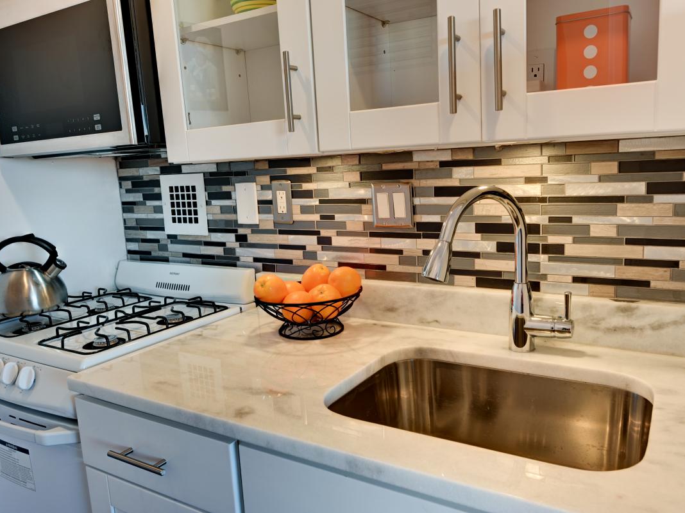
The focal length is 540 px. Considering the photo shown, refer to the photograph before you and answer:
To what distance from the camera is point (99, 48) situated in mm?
1427

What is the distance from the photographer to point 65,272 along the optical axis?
1887mm

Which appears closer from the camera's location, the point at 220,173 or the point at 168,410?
the point at 168,410

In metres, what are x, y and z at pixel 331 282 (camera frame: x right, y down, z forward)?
(-0.03, 0.07, 1.39)

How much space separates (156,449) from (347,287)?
576 mm

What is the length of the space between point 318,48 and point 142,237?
3.81 ft

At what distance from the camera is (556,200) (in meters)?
1.20

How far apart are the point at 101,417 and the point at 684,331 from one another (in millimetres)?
1228

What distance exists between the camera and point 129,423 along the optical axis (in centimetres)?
110

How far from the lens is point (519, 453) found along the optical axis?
1.11m

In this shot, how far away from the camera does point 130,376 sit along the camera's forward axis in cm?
118

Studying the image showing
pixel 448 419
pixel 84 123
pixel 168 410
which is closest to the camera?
pixel 168 410

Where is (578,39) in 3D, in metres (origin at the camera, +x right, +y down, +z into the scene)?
(0.40, -0.37, 0.92)

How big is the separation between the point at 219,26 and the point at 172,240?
828mm

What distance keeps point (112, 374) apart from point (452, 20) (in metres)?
1.01

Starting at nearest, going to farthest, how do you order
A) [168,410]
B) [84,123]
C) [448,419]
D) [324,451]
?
[324,451] → [168,410] → [448,419] → [84,123]

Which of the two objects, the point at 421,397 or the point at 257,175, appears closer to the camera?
the point at 421,397

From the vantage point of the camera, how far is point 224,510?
3.21 ft

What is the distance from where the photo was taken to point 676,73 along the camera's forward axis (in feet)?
2.74

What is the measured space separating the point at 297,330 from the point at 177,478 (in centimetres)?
47

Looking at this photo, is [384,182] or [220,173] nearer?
[384,182]

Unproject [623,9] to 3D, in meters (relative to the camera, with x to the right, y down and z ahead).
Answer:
(0.46, -0.41, 0.88)

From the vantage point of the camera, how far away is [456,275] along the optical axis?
1.37m
